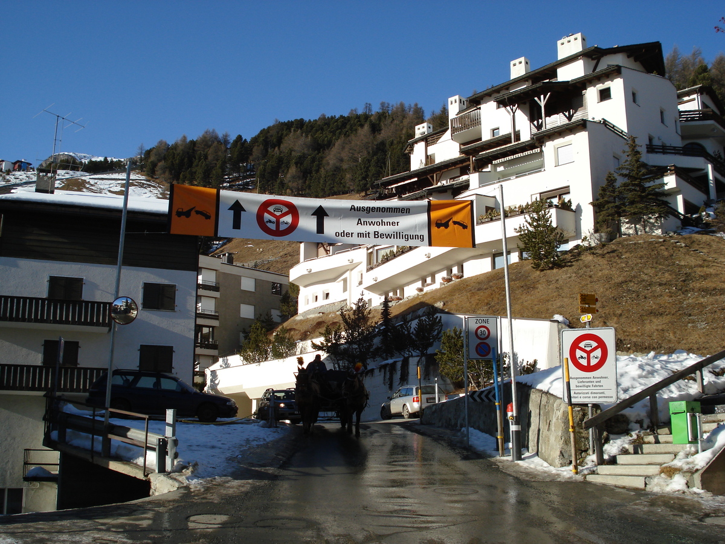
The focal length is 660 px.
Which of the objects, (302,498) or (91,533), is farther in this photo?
(302,498)

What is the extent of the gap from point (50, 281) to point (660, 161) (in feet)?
143

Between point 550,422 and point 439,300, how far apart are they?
32.6 metres

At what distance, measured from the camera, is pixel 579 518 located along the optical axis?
27.6 feet

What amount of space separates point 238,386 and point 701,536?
4667 centimetres

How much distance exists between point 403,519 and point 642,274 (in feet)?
108

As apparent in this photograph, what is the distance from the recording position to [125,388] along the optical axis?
21188mm

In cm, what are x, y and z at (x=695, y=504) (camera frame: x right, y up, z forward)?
(447, -312, 880)

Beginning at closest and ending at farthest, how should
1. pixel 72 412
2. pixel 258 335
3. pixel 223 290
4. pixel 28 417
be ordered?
pixel 72 412 → pixel 28 417 → pixel 258 335 → pixel 223 290

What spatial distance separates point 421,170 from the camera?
66.3m

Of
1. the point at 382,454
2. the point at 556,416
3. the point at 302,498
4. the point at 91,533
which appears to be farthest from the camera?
the point at 382,454

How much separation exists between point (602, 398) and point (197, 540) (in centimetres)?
736

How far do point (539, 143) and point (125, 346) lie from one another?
35.1 meters

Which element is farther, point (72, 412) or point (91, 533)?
point (72, 412)

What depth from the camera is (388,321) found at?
142ft

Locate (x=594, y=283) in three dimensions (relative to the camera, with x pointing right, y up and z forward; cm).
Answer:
(1330, -68, 3759)

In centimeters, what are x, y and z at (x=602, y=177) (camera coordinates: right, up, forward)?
(1707, 672, 4656)

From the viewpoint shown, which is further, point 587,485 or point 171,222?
point 171,222

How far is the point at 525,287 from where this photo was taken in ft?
132

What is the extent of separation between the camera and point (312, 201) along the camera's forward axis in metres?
14.9

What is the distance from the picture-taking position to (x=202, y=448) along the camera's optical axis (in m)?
14.3

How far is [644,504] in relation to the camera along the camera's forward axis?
909 cm

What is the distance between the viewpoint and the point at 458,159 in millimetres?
62062
